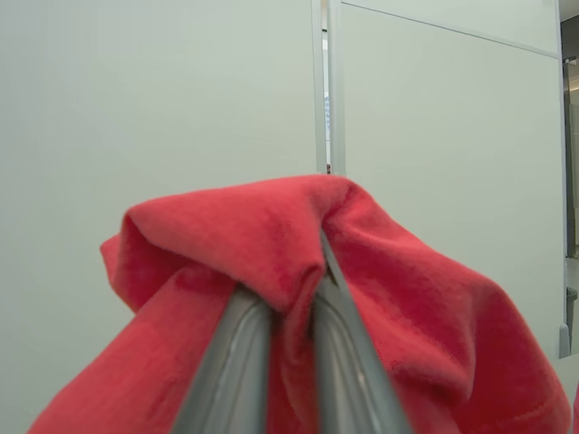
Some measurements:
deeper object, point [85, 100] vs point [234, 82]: point [234, 82]
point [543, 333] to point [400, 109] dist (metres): 0.940
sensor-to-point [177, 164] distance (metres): 0.736
